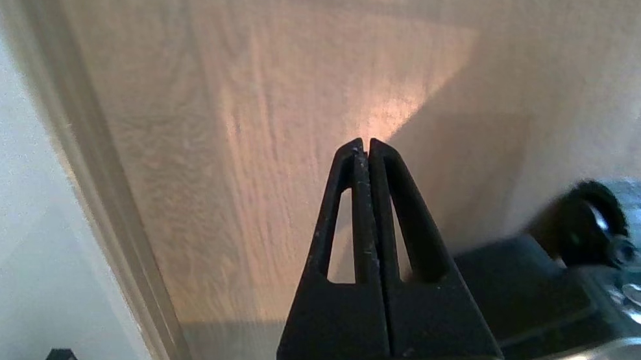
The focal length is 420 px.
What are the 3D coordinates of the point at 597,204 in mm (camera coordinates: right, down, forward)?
(318, 29, 478)

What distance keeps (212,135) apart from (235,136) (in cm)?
2.7

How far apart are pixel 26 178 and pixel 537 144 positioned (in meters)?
0.543

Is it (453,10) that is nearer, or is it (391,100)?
(453,10)

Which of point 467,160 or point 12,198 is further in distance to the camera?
point 467,160

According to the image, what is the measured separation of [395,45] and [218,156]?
243 millimetres

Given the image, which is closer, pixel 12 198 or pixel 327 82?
pixel 12 198

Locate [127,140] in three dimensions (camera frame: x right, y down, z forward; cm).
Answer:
(-22.6, -4.6, 49.9)

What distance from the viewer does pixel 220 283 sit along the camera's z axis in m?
0.651

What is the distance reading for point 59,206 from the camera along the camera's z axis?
1.418 ft

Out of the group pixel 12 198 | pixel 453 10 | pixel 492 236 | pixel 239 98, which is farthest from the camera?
pixel 492 236

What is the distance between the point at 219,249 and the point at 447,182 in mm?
328

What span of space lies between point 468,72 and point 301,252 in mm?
329

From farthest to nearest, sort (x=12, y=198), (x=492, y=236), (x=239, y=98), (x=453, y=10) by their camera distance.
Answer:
1. (x=492, y=236)
2. (x=239, y=98)
3. (x=453, y=10)
4. (x=12, y=198)

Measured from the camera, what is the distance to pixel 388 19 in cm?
42.0

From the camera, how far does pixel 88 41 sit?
1.410 feet

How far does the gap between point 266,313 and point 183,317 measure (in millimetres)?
136

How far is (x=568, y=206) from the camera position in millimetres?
524

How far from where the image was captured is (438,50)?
0.438 metres

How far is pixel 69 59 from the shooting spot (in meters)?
0.419

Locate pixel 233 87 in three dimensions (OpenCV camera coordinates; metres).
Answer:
(-0.095, -0.101, 0.462)

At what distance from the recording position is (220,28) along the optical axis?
42.4 cm

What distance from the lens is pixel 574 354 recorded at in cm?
33.9
